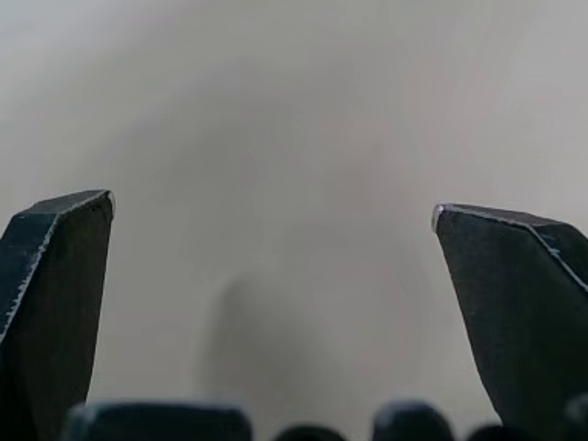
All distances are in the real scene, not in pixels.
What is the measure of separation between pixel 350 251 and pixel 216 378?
0.04m

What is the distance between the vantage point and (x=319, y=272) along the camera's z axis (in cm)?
12.4

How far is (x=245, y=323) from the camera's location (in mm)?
120

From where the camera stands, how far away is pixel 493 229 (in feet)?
0.28

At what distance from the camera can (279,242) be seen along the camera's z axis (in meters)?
0.13

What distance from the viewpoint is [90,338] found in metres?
0.09

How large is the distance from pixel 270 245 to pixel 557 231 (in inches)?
2.49

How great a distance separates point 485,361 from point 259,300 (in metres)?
0.05

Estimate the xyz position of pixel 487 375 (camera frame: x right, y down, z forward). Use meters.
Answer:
(0.027, 0.022, 0.091)

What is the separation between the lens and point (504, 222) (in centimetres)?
8.4

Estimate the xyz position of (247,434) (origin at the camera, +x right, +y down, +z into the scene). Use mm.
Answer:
(-4, 19, 56)

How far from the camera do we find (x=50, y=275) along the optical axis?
0.07 metres

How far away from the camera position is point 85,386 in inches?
3.13

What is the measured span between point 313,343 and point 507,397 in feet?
0.13

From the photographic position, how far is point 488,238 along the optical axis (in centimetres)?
8.8

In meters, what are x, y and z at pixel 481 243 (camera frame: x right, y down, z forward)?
(0.027, 0.003, 0.091)
